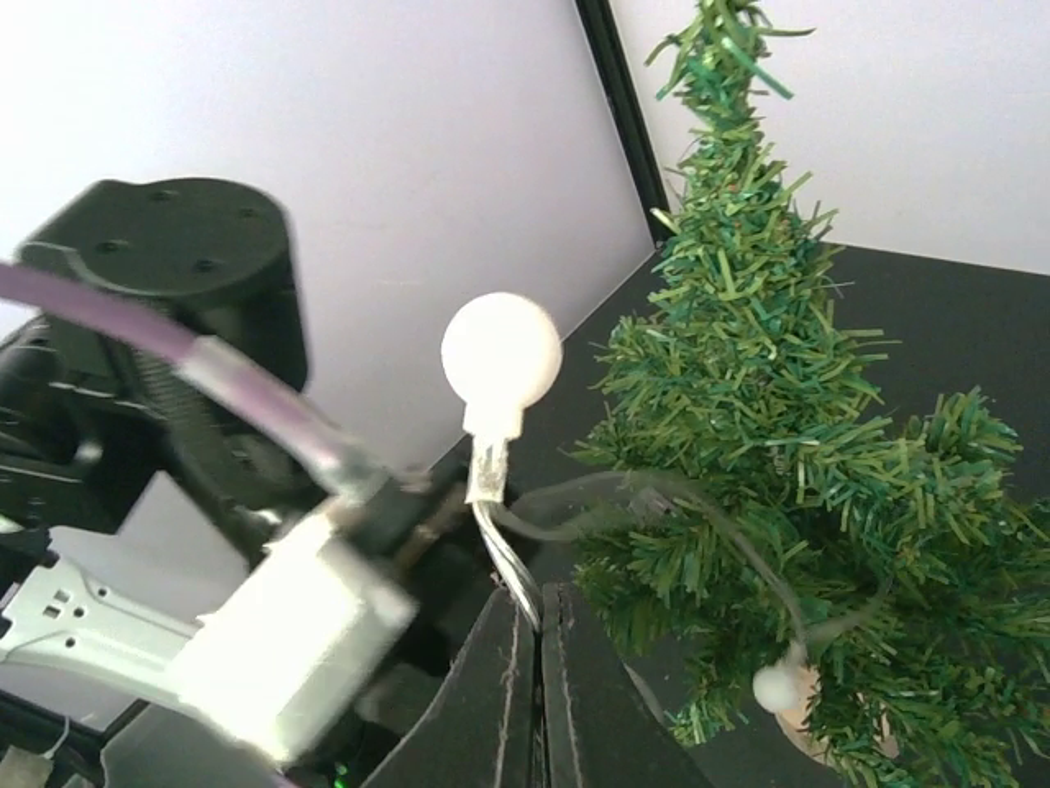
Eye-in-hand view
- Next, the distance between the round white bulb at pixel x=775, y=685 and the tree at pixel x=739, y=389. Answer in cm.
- Approximately 10.7 cm
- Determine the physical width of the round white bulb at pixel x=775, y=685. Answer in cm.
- Approximately 1.5 cm
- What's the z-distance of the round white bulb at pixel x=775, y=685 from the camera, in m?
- Approximately 0.224 m
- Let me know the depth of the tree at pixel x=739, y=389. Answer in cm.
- Approximately 25.0 cm
